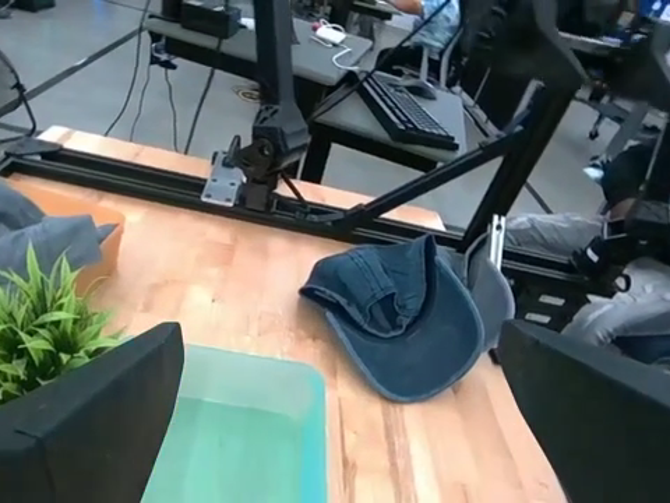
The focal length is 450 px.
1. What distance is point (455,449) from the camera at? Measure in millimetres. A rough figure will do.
480 millimetres
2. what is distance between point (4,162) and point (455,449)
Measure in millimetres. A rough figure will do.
707 millimetres
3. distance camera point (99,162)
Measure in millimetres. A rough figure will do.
698 millimetres
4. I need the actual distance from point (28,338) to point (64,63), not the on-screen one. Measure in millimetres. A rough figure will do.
3870 millimetres
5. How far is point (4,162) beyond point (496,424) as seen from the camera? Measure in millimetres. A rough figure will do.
91 millimetres
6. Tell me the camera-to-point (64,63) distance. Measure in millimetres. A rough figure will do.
3294 millimetres
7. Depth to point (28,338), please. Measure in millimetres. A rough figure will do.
269 millimetres
